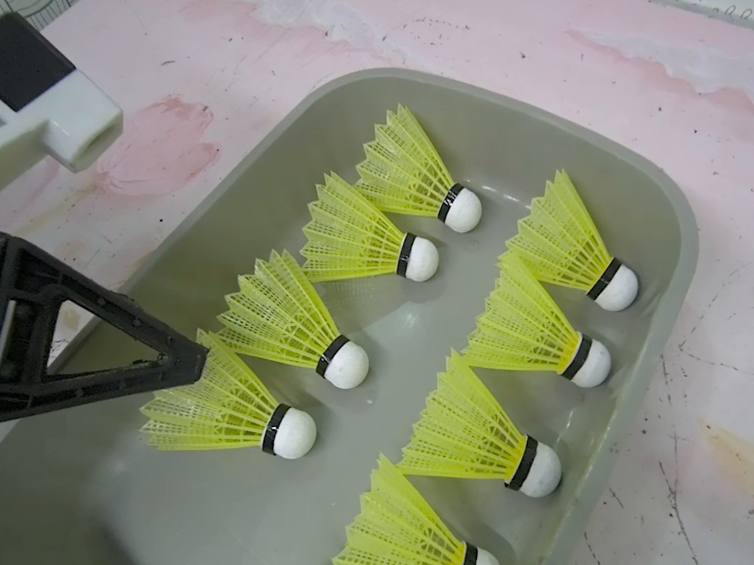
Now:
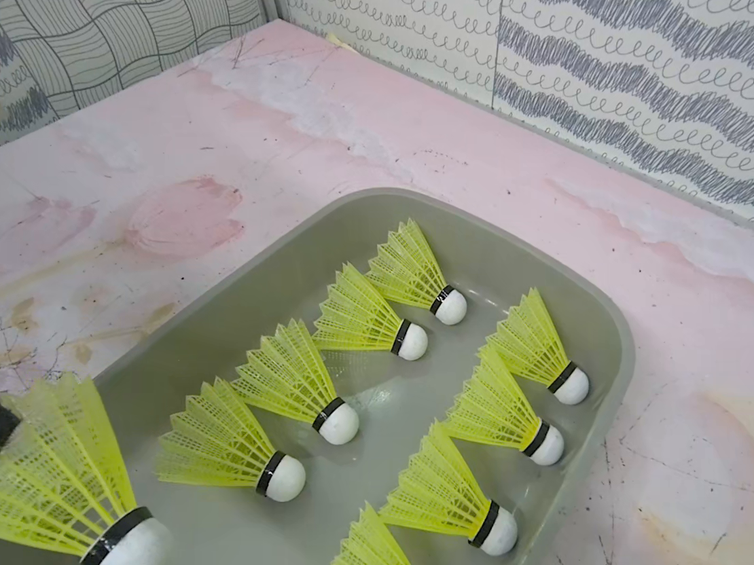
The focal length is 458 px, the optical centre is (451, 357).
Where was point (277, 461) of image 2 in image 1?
[281, 415]
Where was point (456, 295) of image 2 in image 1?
[467, 195]
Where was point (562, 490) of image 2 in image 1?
[613, 421]
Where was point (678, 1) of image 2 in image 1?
out of view
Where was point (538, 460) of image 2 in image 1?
[581, 383]
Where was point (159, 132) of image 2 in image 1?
[114, 52]
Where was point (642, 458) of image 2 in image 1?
[708, 364]
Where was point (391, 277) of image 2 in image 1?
[386, 183]
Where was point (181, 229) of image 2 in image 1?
[152, 163]
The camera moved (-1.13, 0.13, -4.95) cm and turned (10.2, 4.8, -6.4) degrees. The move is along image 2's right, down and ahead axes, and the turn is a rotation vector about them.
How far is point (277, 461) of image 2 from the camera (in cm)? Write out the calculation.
Match in image 1: (281, 415)
Lens distortion: small
Corrected for the turn = (281, 415) rotated by (-10.2, -4.8, 6.4) degrees = (218, 481)
Shift in x = 218 - 277 = -59 px
Pixels from centre = 218 - 451 = -233 px
Depth = (focal length * move right - pixels from centre * move ahead) / shift = (458 * (-1.13) - (-233) * (-4.95)) / (-59) = (-517.54 - 1153.35) / (-59) = -1670.89 / (-59) = 28.3 cm
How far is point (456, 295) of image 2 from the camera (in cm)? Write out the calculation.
Match in image 1: (467, 195)
Lens distortion: small, but non-square pixels can throw off triangulation
Depth by eye: about 35.4 cm
